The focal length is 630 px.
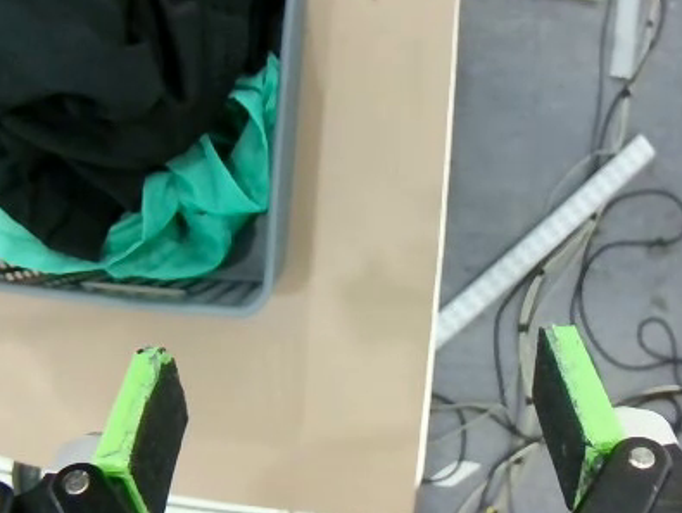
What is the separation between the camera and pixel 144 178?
39.7 cm

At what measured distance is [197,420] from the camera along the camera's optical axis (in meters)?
0.53

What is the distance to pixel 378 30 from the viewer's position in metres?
0.51

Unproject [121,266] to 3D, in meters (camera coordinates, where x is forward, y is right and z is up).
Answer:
(0.422, -0.153, -0.008)

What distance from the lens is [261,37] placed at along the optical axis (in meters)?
0.42

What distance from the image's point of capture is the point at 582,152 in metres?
1.41

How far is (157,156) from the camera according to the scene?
1.194 ft

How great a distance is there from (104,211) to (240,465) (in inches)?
9.88

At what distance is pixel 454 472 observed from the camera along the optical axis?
1.43 metres

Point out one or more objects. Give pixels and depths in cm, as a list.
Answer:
- grey basket (273, 151): 40.1 cm
- black garment (88, 30): 29.4 cm
- emerald green garment (192, 211): 43.0 cm

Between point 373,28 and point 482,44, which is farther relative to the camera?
point 482,44

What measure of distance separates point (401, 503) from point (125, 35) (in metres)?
0.43

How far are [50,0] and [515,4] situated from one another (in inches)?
52.54

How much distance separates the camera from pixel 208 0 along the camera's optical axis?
375 millimetres

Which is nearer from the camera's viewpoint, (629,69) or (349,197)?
(349,197)

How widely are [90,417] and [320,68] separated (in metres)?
0.37

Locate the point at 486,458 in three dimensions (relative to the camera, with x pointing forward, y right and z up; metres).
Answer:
(1.425, 0.341, -0.486)

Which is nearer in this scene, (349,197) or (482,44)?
(349,197)
